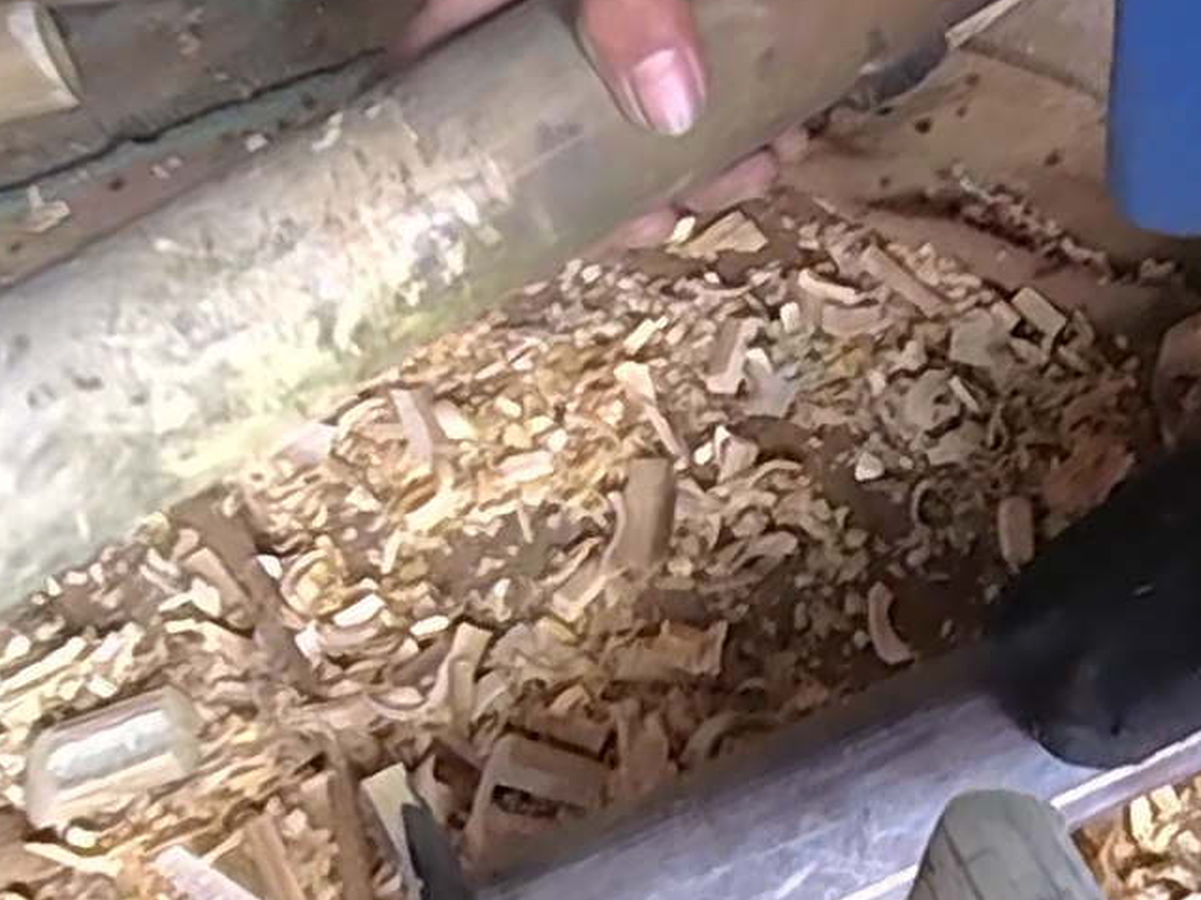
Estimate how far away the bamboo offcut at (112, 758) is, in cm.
51.6
